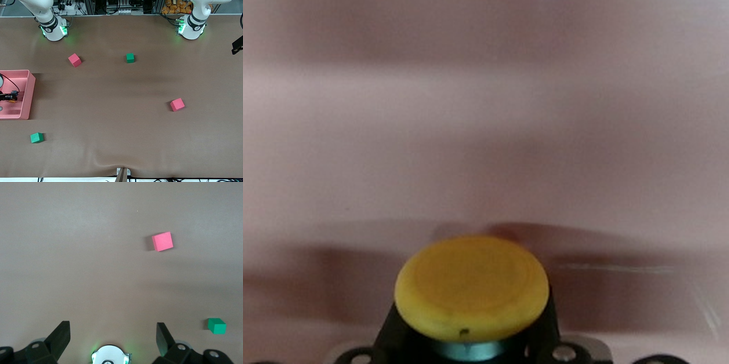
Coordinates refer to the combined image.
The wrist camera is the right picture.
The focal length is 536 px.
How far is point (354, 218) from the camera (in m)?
0.17
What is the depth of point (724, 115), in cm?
14.7
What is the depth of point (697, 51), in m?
0.14
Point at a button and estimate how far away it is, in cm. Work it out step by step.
Location: (473, 288)
Edge pixels: (394, 288), (548, 288)
Apparent size = 548 - 394 = 154 px
True size: about 4.0 cm
Depth = focal length * true size / apparent size = 536 * 4.0 / 154 = 13.9 cm
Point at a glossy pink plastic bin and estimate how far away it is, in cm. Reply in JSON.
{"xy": [508, 37], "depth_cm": 14.6}
